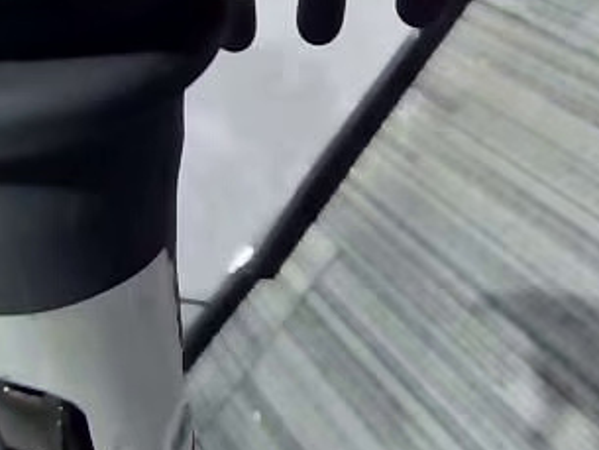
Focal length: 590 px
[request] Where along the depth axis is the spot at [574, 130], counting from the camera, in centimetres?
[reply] 65.3 centimetres.
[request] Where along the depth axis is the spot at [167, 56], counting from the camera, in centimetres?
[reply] 5.7 centimetres.
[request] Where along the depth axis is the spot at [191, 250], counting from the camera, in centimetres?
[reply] 73.0 centimetres.
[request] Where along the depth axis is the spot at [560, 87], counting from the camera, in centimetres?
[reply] 66.6 centimetres.
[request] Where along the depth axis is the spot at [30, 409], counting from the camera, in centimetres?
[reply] 7.7 centimetres.
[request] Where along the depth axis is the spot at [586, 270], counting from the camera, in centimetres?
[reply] 62.5 centimetres.
